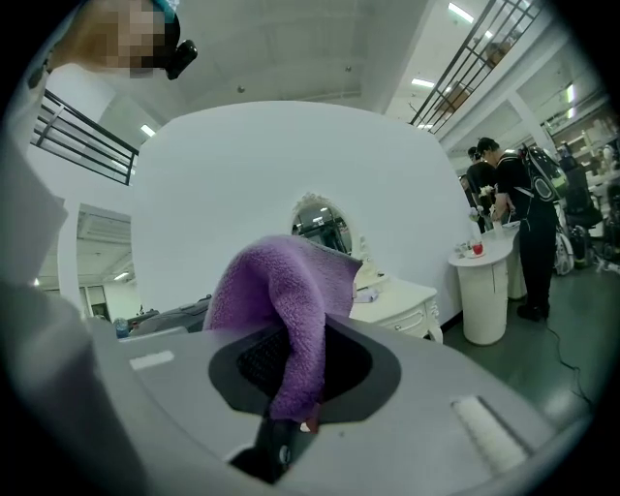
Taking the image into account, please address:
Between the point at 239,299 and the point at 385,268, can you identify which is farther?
the point at 385,268

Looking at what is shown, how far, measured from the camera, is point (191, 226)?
3.717ft

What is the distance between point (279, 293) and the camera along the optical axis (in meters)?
0.09

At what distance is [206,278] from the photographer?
3.555ft

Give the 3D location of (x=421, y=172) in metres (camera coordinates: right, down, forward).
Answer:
(1.118, -0.700, 1.164)

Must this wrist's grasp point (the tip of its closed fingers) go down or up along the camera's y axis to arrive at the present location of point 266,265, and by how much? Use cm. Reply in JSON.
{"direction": "up", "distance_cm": 3.8}

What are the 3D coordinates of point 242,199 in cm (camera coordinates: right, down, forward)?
(-56.6, -37.2, 114.5)

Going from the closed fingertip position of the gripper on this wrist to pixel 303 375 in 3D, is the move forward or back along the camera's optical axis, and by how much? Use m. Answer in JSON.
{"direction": "back", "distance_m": 0.035}

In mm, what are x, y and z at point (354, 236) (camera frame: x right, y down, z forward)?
(344, -48, 1103)

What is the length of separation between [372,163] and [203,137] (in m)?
1.86

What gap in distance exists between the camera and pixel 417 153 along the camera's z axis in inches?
46.81

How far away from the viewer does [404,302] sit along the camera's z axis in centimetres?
68.5

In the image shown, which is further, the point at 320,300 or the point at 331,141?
the point at 331,141

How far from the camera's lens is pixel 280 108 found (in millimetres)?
1258

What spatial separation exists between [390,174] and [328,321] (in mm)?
1456

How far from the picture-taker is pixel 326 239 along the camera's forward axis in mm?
1141

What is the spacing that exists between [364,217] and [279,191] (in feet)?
2.36

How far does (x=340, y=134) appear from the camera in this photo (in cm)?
120.6

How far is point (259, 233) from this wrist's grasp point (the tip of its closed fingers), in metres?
1.09

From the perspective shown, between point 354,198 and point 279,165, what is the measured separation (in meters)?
0.70

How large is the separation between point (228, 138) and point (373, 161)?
1.48 metres

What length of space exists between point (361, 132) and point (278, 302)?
169.3 centimetres

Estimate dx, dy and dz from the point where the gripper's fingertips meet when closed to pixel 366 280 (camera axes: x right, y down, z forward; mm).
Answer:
(423, 221, 903)

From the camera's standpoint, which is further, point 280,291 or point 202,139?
point 202,139

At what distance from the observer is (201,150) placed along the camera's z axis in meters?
1.22
